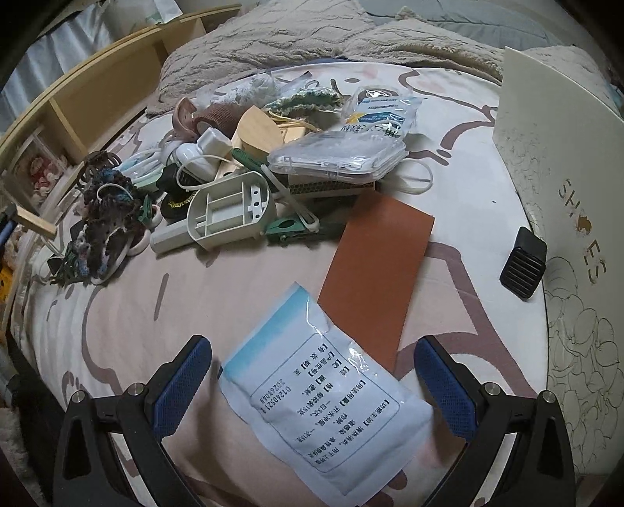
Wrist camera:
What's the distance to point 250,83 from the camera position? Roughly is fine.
186 millimetres.
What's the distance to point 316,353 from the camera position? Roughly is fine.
95 millimetres.
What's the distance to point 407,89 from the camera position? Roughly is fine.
257 millimetres.
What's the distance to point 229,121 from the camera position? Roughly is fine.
194 millimetres.
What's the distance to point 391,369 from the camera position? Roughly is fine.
102 millimetres.
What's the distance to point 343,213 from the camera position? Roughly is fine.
154 millimetres.
